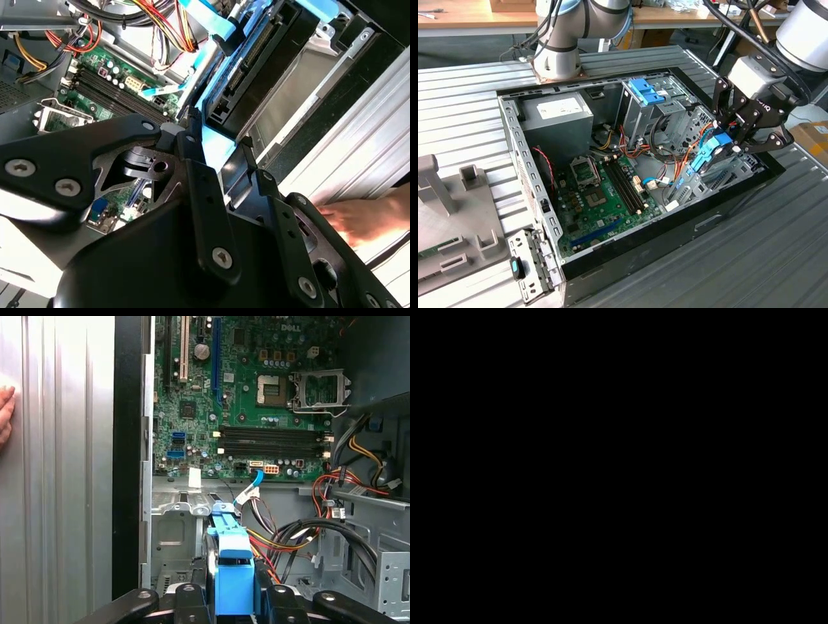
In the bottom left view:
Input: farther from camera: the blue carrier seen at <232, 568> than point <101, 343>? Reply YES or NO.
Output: NO
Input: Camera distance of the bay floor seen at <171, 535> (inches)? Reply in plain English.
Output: The camera is separated from the bay floor seen at <171, 535> by 14.3 inches.
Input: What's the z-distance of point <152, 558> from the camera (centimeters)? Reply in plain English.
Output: Relative to the camera, point <152, 558> sits at a depth of 35.8 centimeters.
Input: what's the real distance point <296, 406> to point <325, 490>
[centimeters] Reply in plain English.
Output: The straight-line distance between point <296, 406> and point <325, 490> is 12.0 centimeters.
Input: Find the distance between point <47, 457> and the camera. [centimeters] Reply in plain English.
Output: The depth of point <47, 457> is 34.6 centimeters.
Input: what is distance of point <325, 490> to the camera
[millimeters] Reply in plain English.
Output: Seen from the camera, point <325, 490> lies at a depth of 348 millimeters.
